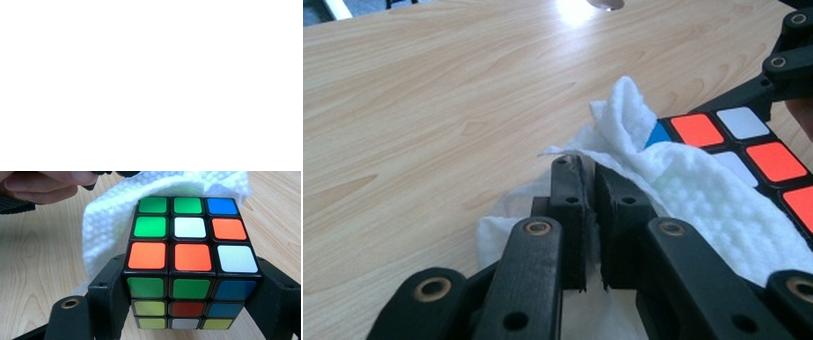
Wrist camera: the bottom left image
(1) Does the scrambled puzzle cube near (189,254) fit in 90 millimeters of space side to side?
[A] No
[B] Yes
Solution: B
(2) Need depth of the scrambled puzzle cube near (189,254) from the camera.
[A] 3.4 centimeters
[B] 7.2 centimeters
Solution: B
